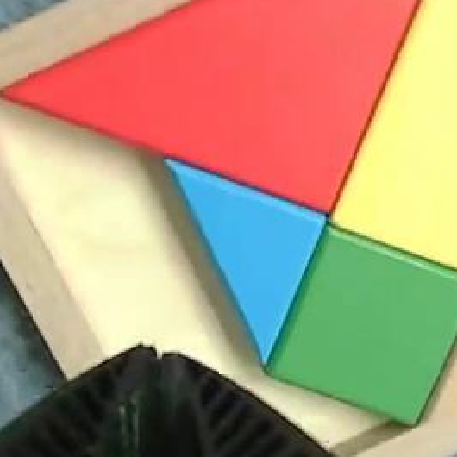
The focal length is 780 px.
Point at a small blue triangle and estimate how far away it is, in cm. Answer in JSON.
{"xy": [257, 240], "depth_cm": 15.5}
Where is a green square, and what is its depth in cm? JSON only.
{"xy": [373, 321], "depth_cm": 16.0}
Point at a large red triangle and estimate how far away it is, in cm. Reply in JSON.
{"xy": [261, 68], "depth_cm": 14.7}
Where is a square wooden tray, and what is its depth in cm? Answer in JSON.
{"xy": [87, 226], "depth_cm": 15.9}
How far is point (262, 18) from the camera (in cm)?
14.5
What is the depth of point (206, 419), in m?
0.108
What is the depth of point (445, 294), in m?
0.160
